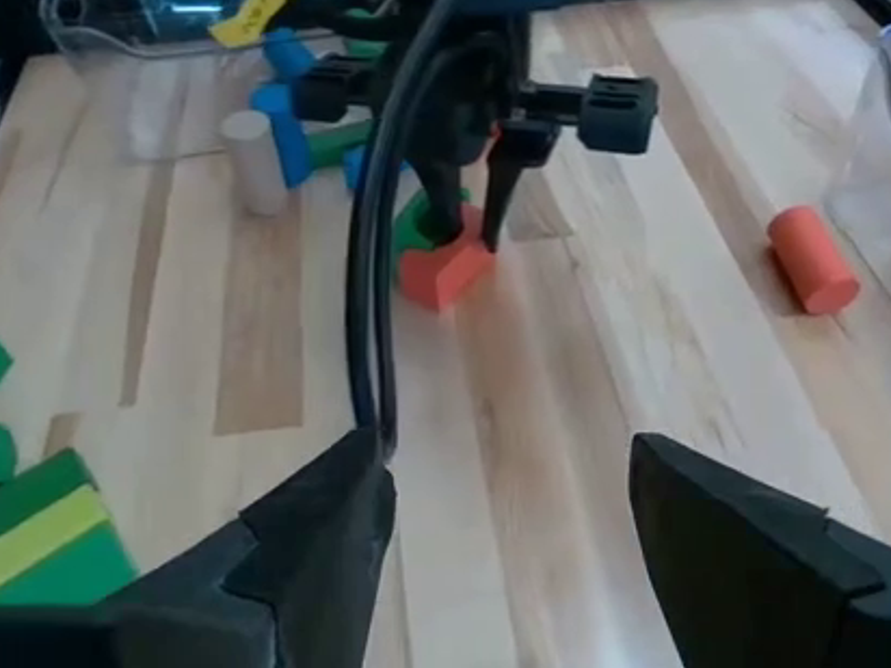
If the column index for the red block at (437, 273) were accidentally copied from the orange bar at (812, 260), would it be too small or too large, with columns numbered left to right?

Too large

If the wrist rolled 180 degrees so the camera is upside down, would the orange bar show up to the right or left of the red block at (437, 273)?

Left

